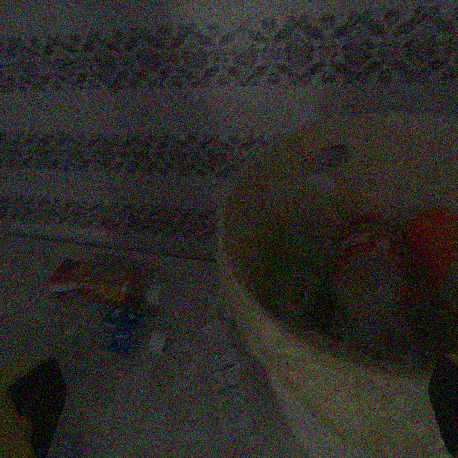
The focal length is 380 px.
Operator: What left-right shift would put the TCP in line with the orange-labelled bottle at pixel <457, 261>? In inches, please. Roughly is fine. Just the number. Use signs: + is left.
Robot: -7
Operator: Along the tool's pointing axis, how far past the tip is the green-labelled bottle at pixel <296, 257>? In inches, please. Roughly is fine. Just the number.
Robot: 9
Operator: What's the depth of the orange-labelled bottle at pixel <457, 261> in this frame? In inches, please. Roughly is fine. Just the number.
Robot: 12
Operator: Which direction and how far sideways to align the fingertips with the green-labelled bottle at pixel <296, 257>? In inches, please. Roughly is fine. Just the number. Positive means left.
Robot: -2
